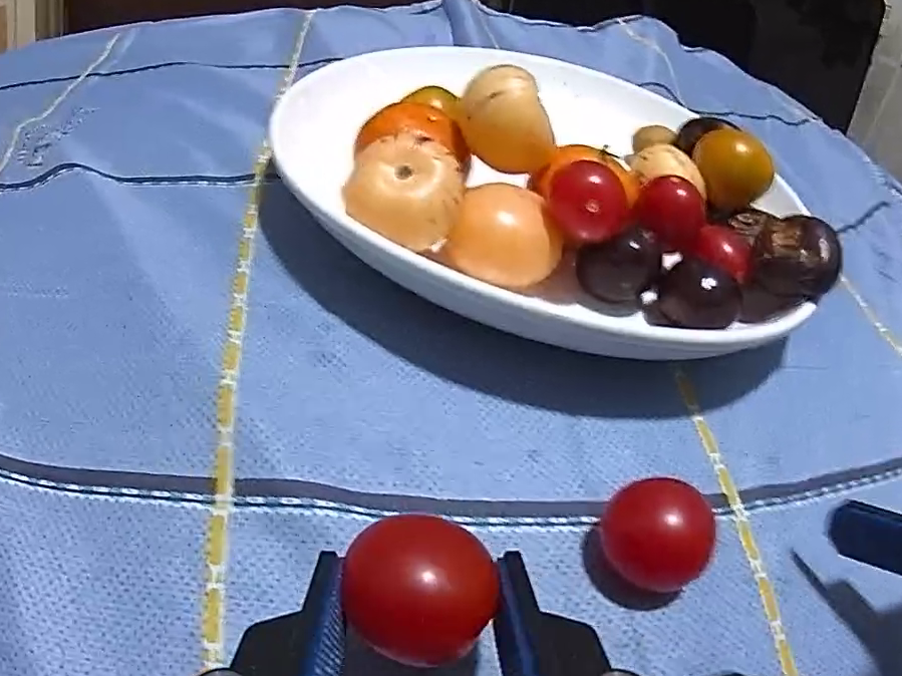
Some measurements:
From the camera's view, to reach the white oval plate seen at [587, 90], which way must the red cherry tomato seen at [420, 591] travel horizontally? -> Right
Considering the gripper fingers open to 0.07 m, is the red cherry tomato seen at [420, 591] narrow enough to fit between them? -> Yep
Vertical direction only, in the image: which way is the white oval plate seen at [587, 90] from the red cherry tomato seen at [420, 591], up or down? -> Up
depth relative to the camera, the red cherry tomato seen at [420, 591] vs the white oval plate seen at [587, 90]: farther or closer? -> Closer
